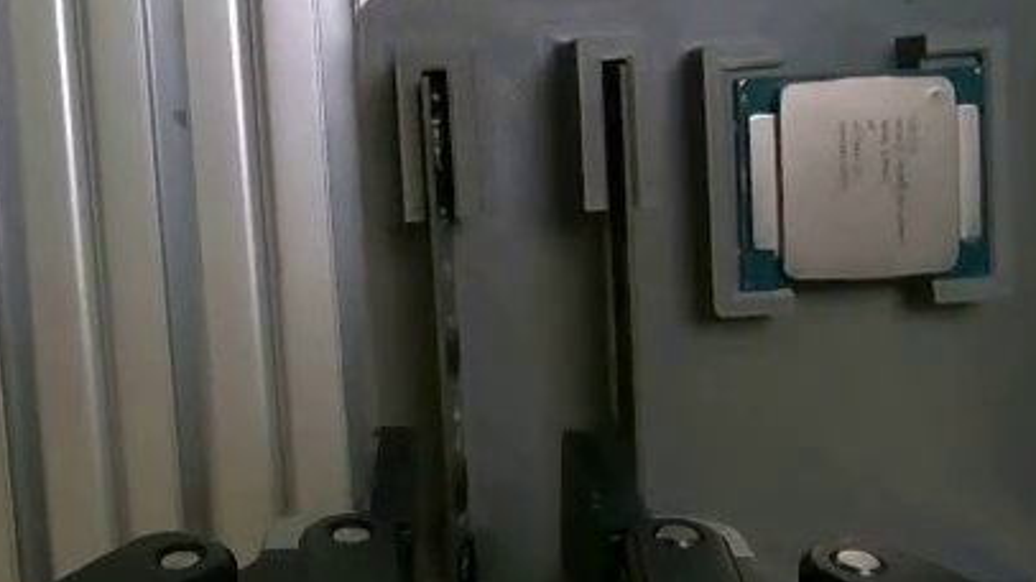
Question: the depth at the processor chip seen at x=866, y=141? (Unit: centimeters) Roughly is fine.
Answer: 21

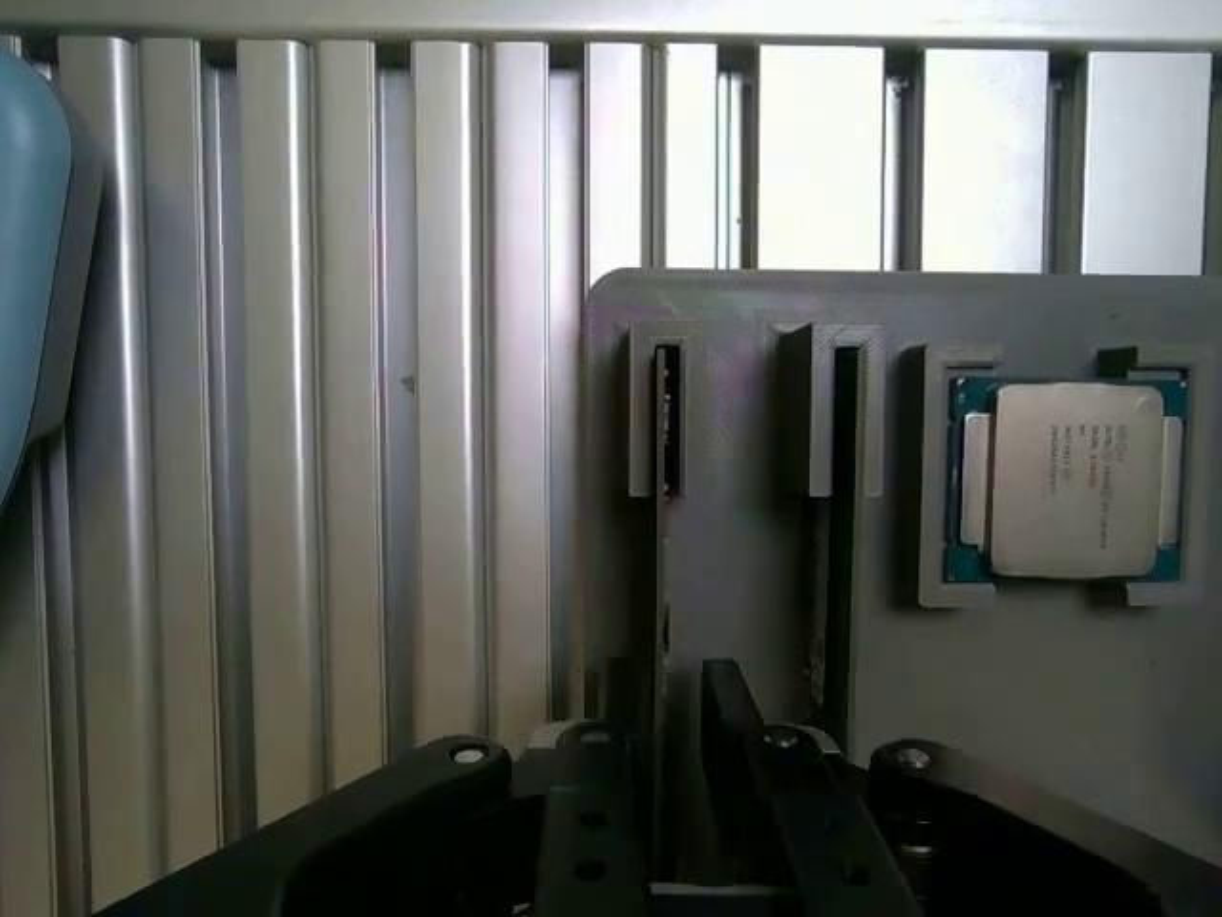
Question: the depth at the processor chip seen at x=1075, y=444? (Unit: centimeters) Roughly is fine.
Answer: 16

